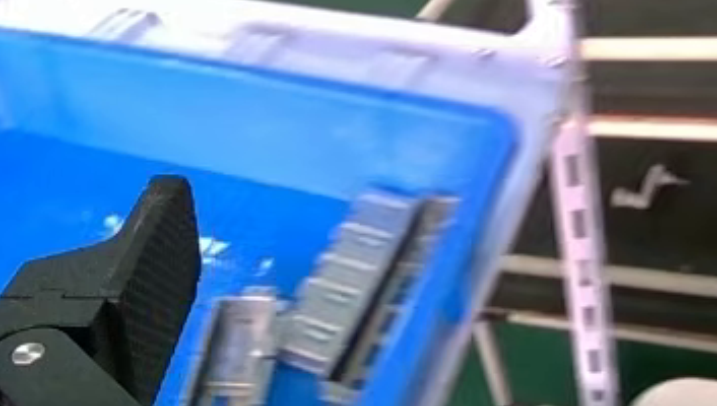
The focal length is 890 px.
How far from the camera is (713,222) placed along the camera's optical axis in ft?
4.501

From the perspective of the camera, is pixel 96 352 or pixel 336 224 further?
pixel 336 224

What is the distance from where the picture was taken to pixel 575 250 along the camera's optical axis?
67.6 cm

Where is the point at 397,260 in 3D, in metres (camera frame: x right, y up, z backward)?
(0.020, -0.028, -0.439)

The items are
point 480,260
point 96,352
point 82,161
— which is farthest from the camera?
point 82,161

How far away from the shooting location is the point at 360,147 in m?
0.472

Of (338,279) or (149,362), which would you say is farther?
(338,279)

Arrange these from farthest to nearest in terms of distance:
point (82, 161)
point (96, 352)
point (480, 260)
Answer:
point (82, 161) > point (480, 260) > point (96, 352)

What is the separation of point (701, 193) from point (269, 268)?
1.152m

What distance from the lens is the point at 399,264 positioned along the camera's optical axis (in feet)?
1.438

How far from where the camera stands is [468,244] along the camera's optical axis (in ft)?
1.178

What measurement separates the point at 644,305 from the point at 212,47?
88.7 cm

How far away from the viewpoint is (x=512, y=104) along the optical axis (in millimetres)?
539

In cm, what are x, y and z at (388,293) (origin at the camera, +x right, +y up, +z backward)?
(1.5, -4.3, -42.6)

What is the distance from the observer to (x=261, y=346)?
40.3 centimetres

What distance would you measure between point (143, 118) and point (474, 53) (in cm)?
22.1

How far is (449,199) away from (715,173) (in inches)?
45.07

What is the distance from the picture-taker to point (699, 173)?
146.5 centimetres

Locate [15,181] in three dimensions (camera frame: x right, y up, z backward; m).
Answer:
(-0.200, 0.013, -0.533)

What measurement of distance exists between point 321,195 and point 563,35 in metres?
0.188

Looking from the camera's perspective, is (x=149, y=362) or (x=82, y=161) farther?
(x=82, y=161)

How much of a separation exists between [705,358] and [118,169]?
3.320ft

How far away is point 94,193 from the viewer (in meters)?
0.517
